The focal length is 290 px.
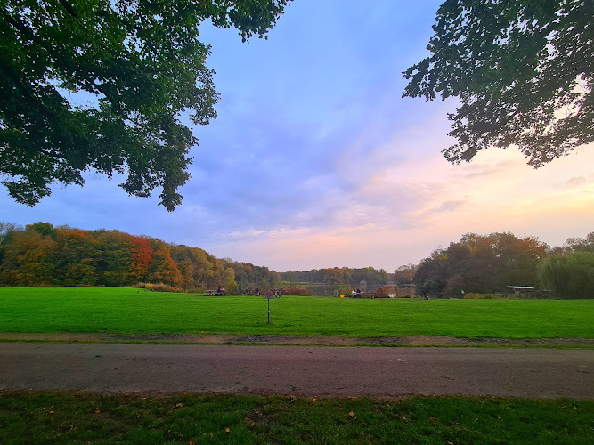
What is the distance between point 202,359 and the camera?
733 centimetres

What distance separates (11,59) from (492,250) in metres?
77.4

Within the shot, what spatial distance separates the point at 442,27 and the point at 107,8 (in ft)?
23.0

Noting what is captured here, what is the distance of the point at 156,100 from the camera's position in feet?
22.4

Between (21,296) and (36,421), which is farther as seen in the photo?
(21,296)

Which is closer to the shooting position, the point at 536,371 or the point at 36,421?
the point at 36,421

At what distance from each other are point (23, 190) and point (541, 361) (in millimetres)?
15034

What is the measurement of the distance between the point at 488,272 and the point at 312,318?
6130 cm

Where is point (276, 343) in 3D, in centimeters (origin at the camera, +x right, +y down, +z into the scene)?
(-65, 385, 921)

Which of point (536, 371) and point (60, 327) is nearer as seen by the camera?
point (536, 371)

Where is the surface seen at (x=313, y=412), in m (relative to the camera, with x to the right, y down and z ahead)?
(0.24, 2.84, 4.34)

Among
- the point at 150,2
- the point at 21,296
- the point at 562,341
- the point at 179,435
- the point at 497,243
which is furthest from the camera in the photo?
the point at 497,243

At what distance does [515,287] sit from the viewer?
151 feet

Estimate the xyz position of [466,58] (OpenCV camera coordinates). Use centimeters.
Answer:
(370, -359, 635)

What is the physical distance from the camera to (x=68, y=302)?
20203mm

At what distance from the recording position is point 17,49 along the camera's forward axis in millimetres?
5613

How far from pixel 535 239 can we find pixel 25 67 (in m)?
82.2

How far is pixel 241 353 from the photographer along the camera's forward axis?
312 inches

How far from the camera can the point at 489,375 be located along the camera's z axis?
624cm

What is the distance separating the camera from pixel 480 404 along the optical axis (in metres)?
4.66

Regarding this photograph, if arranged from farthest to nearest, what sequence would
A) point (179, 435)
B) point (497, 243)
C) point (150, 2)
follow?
point (497, 243) → point (150, 2) → point (179, 435)

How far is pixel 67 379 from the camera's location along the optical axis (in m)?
5.80

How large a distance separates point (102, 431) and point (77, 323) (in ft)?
35.8
